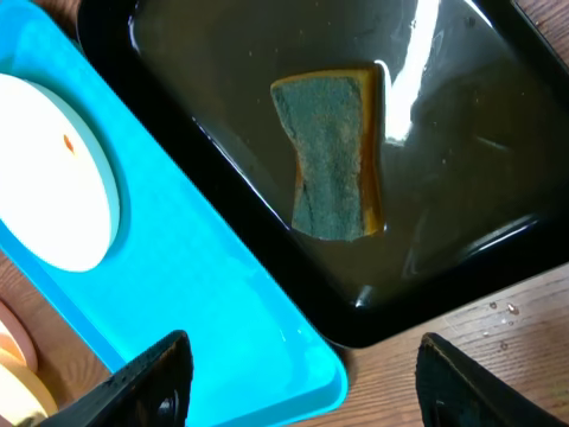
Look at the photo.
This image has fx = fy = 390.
Distance from the fingertips to the green-and-yellow sponge: 136 mm.
Seen from the wrist camera, the glossy black tray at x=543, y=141 is offset from the fingertips by 117 mm right.
The fingertips would come level with the glossy black tray after a forward move of 113 mm.
